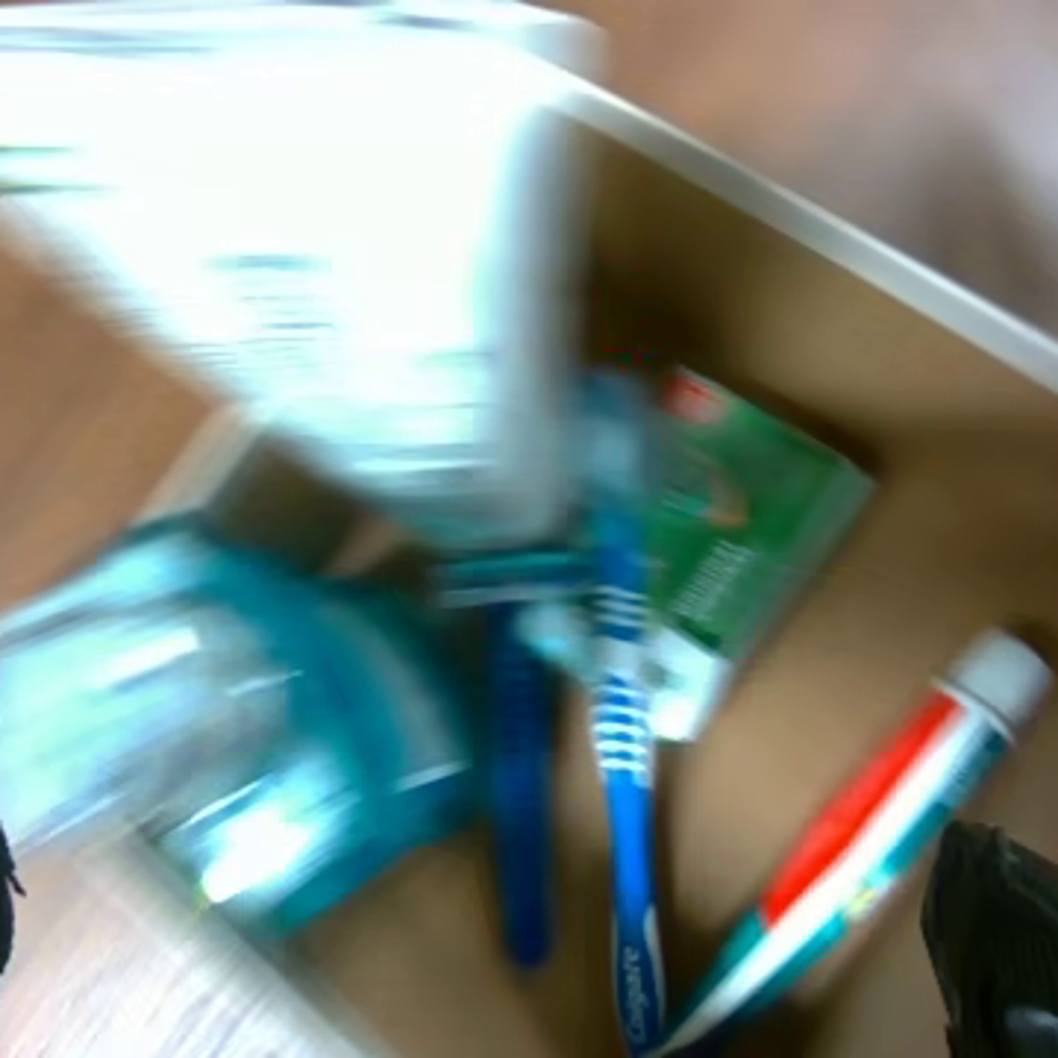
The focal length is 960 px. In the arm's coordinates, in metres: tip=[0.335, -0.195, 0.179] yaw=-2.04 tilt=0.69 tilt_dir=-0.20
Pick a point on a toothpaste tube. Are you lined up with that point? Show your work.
Toothpaste tube: at (862, 847)
Spot straight below the gripper: (602, 782)
Gap right in the image: about 0.065 m
Gap up in the image: about -0.015 m
Image right, in the arm's axes = (cos(yaw), sin(yaw)) = (cos(-2.04), sin(-2.04)) = (-0.452, -0.892)
Image up, in the arm's axes = (-sin(yaw), cos(yaw)) = (0.892, -0.452)
Move = gap right * image right + gap up * image up = 0.065 * (-0.452, -0.892) + (-0.015) * (0.892, -0.452) = (-0.043, -0.051) m
New position = tip + move = (0.335, -0.195) + (-0.043, -0.051) = (0.292, -0.246) m
Distance to move = sqrt((-0.043)^2 + (-0.051)^2) = 0.067 m
Lined up (within 0.02 m)? 0.067 >= 0.02, so no
